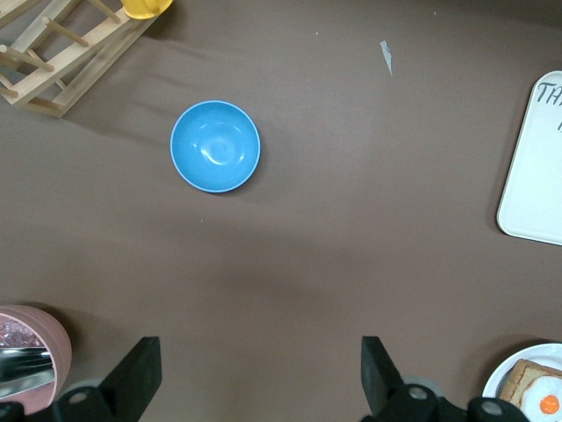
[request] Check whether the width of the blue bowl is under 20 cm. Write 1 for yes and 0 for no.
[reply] 1
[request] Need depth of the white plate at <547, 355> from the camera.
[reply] about 57.1 cm
